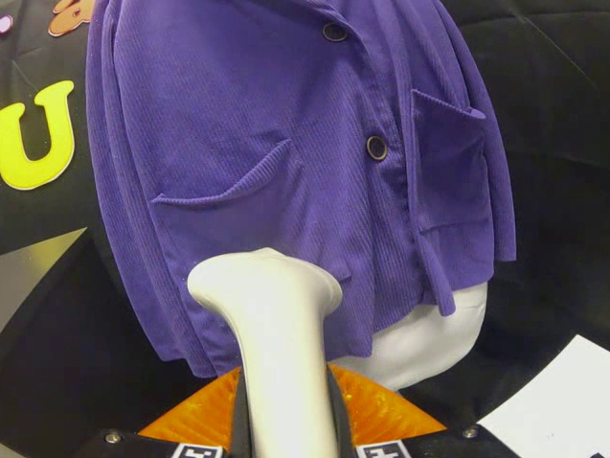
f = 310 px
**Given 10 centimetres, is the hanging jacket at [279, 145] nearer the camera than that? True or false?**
False.

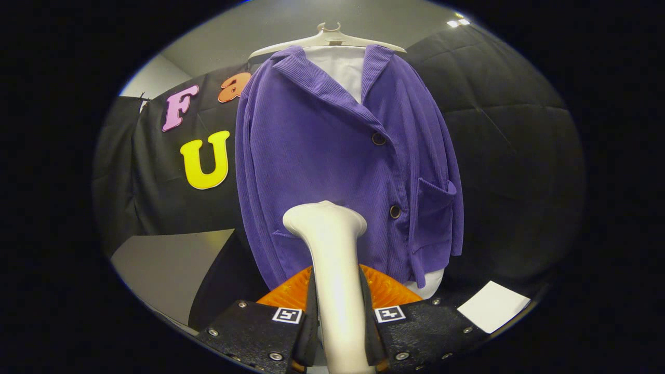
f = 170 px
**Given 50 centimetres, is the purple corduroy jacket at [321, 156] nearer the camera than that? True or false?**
True.

